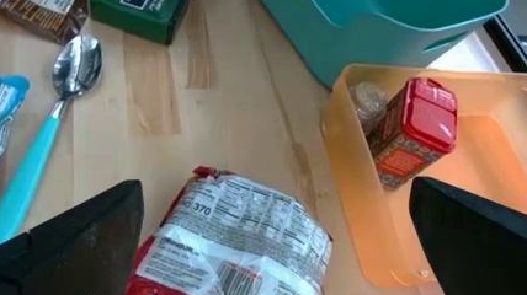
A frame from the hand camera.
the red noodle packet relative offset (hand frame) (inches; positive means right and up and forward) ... -0.9, -4.6, 4.9
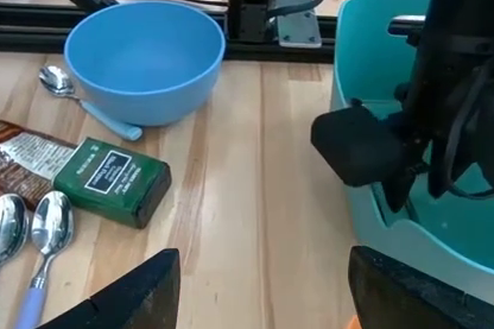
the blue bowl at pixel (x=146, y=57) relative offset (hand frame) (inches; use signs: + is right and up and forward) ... -4.3, 2.2, 14.0
